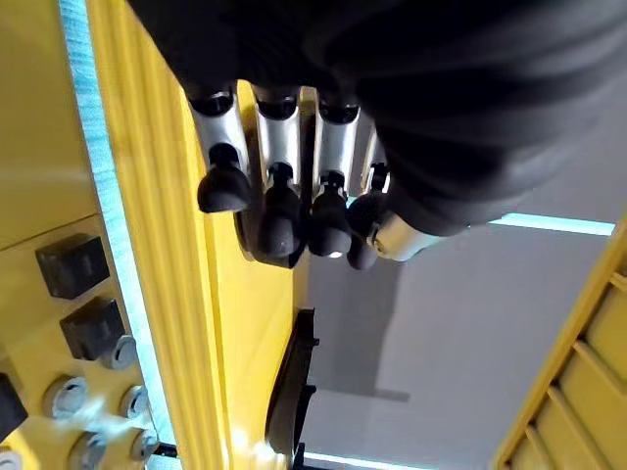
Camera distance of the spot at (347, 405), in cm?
102.3 centimetres
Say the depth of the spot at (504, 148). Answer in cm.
5.4 centimetres
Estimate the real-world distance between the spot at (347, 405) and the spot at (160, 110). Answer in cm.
105.3 centimetres
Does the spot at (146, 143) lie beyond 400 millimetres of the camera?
no
